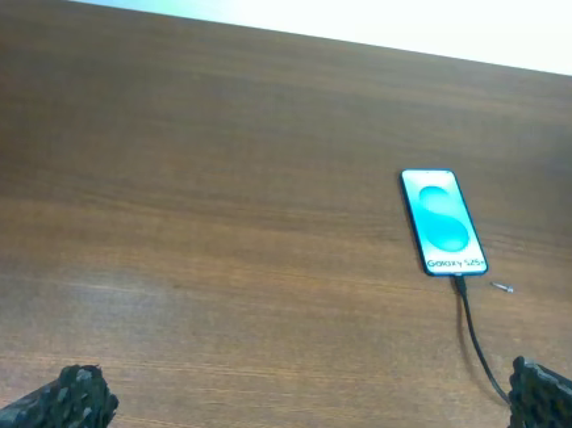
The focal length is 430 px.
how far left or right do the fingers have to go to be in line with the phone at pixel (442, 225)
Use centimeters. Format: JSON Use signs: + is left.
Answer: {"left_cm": -15.4}
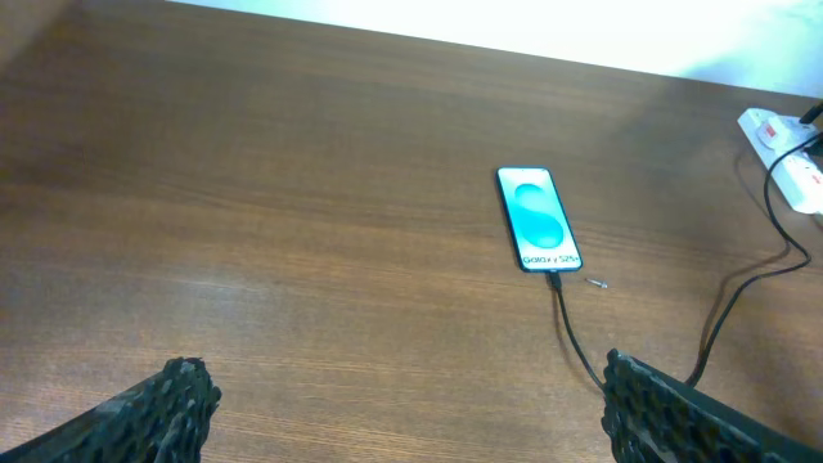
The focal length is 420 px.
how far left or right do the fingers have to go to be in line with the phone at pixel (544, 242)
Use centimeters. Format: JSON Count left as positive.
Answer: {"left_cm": -15.6}
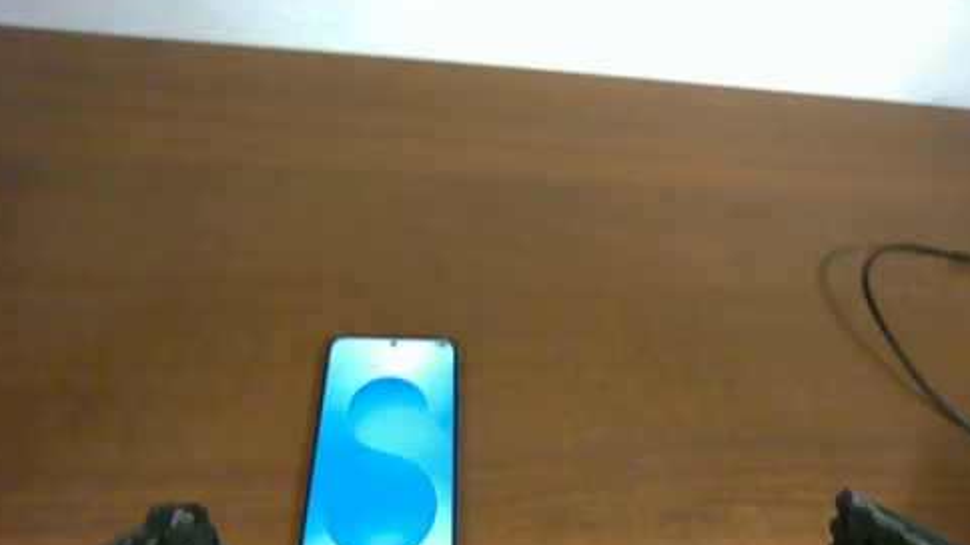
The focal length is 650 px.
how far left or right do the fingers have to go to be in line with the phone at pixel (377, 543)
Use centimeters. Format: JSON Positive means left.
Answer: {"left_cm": 7.5}
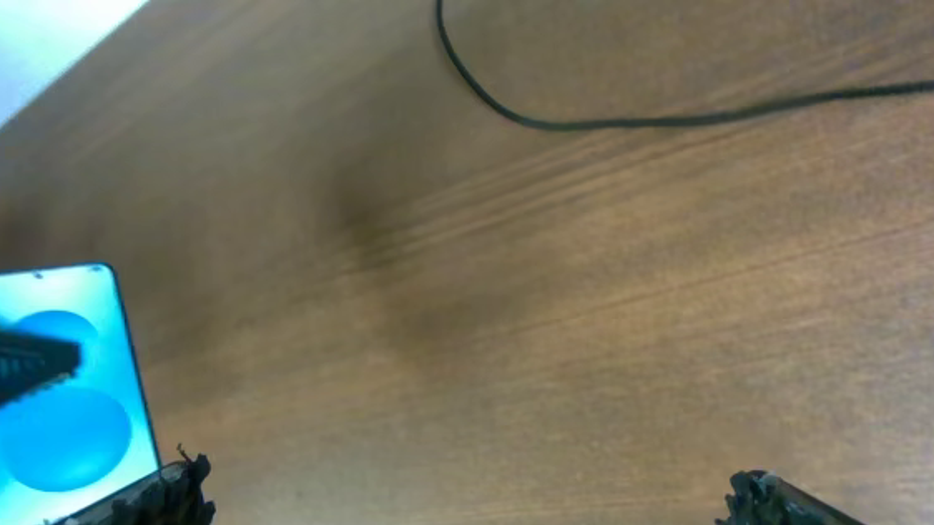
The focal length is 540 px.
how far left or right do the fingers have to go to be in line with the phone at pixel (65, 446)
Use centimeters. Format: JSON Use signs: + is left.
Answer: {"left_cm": 20.7}
